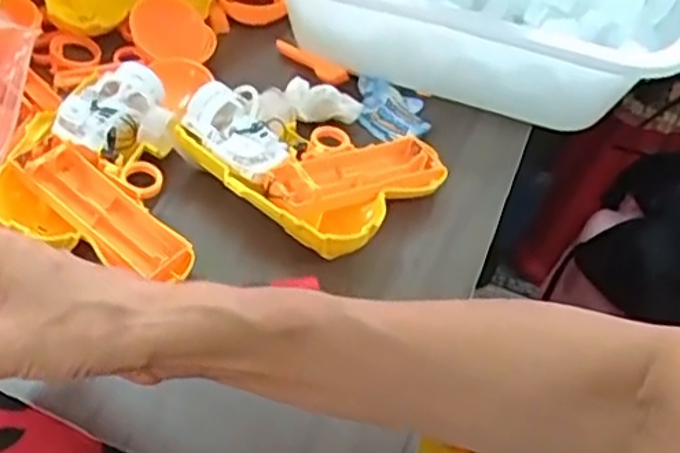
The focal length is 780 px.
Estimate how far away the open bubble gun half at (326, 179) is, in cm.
48.2
